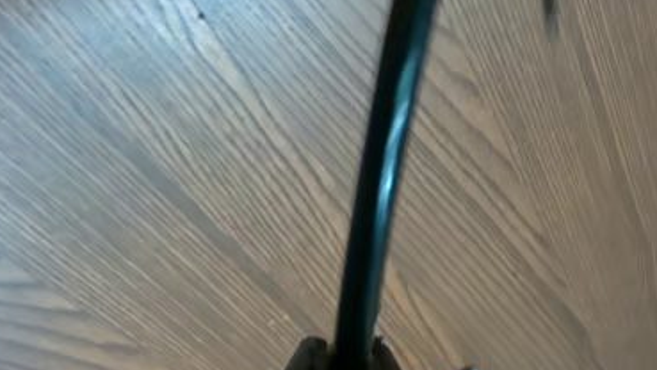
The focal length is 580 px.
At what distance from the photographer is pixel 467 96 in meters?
0.39

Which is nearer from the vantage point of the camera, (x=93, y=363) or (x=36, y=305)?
(x=36, y=305)

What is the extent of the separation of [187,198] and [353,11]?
145mm

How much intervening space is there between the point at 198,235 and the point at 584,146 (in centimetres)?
31.6

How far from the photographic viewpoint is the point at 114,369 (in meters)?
0.38

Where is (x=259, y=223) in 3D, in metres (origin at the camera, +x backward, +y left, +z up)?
(-0.371, 0.044, -0.024)

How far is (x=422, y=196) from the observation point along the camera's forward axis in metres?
0.42

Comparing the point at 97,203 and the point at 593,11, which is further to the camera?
the point at 593,11

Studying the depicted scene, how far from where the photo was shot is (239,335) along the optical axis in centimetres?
40.7

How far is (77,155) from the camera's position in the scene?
30.6 centimetres

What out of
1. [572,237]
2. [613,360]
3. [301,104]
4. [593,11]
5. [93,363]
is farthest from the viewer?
[613,360]

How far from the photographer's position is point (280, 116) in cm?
34.2

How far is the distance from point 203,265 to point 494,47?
0.24 metres

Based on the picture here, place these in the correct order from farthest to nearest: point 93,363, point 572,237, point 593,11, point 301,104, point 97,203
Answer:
1. point 572,237
2. point 593,11
3. point 93,363
4. point 301,104
5. point 97,203

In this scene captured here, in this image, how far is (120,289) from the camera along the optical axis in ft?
1.16

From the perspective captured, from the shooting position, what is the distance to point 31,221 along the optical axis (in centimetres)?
31.2

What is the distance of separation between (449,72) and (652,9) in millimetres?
186

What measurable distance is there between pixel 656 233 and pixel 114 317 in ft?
1.67

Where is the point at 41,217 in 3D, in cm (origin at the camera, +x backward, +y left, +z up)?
(-31.3, 15.2, -1.7)

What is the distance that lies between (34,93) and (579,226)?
1.453ft

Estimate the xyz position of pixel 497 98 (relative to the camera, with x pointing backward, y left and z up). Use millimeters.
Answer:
(-405, -121, 62)

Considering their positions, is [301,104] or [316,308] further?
[316,308]

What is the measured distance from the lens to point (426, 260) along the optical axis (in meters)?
0.45
